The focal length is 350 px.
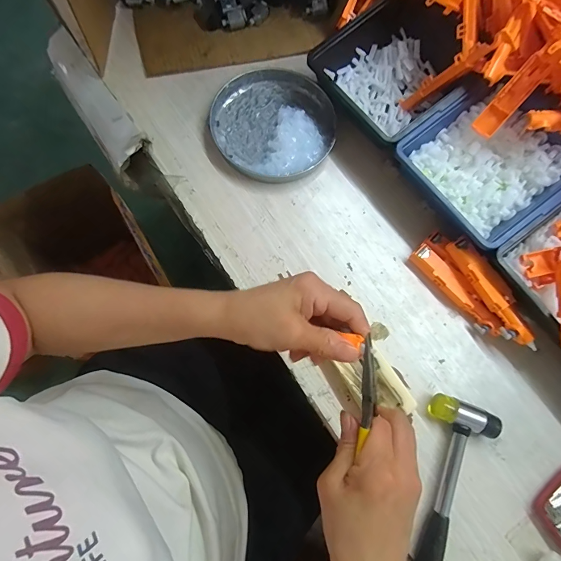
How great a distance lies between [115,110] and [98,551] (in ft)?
1.399

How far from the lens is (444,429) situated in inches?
13.62

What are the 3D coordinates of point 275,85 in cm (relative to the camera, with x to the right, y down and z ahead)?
(-0.6, -24.7, 43.9)

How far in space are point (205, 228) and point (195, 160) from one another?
0.285 ft

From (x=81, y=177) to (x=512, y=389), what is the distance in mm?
819

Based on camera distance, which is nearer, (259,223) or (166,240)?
(259,223)

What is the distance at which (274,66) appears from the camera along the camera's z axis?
17.21 inches

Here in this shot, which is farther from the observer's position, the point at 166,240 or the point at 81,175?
the point at 166,240

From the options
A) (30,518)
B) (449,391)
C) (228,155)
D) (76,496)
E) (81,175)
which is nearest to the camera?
(30,518)

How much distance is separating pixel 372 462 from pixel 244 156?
1.107 ft

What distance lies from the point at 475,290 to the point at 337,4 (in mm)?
394

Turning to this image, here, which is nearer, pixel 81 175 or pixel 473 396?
pixel 473 396

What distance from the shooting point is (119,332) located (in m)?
0.285

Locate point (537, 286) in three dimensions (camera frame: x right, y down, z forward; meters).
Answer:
(0.249, 0.006, 0.337)

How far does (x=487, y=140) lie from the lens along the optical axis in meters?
0.384

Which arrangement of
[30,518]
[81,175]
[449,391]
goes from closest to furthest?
1. [30,518]
2. [449,391]
3. [81,175]

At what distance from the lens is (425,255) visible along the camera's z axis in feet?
1.233

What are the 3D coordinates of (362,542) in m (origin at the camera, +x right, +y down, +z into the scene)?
(0.051, 0.162, 0.215)

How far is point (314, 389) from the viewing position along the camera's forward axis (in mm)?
348

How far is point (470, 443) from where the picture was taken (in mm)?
349

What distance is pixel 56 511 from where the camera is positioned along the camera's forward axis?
192 millimetres

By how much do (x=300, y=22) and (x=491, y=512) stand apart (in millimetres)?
604

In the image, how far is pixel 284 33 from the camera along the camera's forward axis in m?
0.460
